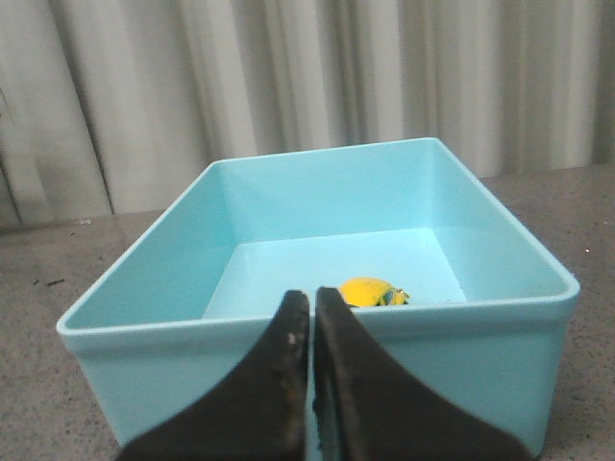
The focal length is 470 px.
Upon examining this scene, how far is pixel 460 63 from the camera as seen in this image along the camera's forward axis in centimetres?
63.4

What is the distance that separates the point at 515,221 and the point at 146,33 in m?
0.520

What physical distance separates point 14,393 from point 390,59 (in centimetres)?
53.6

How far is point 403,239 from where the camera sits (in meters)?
0.498

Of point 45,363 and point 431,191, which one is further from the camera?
point 431,191

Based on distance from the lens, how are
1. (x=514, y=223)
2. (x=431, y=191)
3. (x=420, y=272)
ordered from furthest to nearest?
(x=431, y=191) → (x=420, y=272) → (x=514, y=223)

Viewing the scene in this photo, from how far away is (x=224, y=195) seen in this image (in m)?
0.510

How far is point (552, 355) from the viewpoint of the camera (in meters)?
0.213

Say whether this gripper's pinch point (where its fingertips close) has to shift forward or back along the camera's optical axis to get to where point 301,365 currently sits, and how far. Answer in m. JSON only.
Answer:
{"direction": "back", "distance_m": 0.038}

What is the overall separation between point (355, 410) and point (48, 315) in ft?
1.522

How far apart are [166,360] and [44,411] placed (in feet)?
0.536

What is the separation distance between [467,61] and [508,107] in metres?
0.085

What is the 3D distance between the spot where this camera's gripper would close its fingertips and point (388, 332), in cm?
10.3

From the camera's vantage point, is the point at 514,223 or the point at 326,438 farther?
the point at 514,223

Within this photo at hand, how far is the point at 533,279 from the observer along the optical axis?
24.7 cm

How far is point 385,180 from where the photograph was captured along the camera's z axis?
1.651ft

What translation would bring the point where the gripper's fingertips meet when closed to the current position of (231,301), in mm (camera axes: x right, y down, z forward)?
(-68, 47, 306)

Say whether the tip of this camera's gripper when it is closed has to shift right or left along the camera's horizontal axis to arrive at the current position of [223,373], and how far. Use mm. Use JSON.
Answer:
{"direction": "left", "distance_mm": 40}

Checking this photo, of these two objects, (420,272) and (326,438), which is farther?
(420,272)

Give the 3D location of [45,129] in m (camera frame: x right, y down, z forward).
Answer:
(-0.358, -0.112, 0.652)

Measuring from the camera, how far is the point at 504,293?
0.294 metres

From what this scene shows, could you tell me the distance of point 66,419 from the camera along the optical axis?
31.6 cm

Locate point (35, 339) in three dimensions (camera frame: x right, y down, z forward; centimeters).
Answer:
(-23.4, 11.0, 41.0)

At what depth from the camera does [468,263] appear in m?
0.374

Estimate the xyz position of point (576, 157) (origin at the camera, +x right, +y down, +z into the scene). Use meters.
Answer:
(0.374, -0.075, 0.669)

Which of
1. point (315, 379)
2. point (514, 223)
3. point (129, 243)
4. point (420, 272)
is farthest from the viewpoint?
point (129, 243)

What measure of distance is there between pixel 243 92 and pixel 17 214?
384mm
